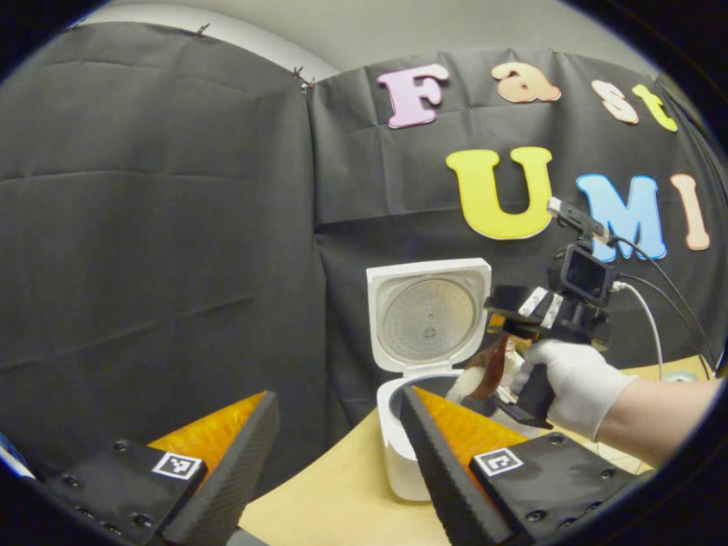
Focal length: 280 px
> What's the distance from my viewpoint to the white rice cooker near (x=396, y=465)?
30.1 centimeters.
> is the point at (x=341, y=157) more distant from the lens than the point at (x=204, y=346)
Yes.
> Compare the point at (x=398, y=273) with the point at (x=235, y=236): which one is closer to the camera?
The point at (x=398, y=273).
> Camera-to-point at (x=480, y=240) range?
78.6 centimeters.
> Checking: how far is the point at (x=480, y=240) from the white rice cooker near (x=396, y=465)?
70.8 centimeters.
> Give me the depth of the point at (x=208, y=329).
62.1 centimeters.
> Say how far the point at (x=398, y=273) is from the point at (x=235, y=236).
48.9 centimeters.
